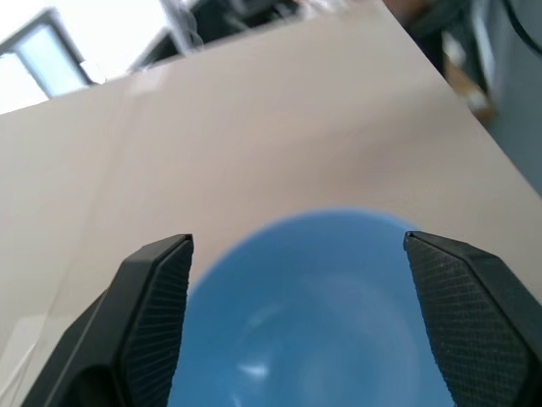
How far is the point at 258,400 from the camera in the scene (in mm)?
195

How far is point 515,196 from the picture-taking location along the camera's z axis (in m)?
0.25

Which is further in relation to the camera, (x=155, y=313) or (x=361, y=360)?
(x=361, y=360)

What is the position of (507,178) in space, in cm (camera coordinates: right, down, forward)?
(15.7, -1.7, 26.1)

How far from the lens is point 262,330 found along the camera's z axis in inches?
8.31

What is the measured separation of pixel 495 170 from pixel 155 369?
0.27 meters

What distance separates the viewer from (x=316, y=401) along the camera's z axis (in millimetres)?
189

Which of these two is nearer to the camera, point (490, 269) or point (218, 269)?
point (490, 269)

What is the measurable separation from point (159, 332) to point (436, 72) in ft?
1.29

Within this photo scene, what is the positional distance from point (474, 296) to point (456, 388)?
0.02 m

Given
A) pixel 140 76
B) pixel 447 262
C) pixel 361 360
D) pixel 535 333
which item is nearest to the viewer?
pixel 535 333

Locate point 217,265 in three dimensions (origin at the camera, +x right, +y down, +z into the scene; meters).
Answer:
(-0.028, 0.033, 0.206)

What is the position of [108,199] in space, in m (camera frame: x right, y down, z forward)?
(-0.176, -0.005, 0.417)

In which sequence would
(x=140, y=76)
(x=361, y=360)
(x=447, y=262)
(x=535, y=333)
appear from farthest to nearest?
(x=140, y=76), (x=361, y=360), (x=447, y=262), (x=535, y=333)

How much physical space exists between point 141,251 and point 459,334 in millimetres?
68

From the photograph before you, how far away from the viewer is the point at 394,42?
18.47 inches

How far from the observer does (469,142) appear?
0.30 meters

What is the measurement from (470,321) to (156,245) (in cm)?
6.8

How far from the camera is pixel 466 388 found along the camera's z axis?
7.4 centimetres

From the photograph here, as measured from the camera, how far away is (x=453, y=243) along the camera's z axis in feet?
0.28

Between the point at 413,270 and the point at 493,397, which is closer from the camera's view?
the point at 493,397

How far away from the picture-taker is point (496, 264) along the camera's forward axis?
75 millimetres
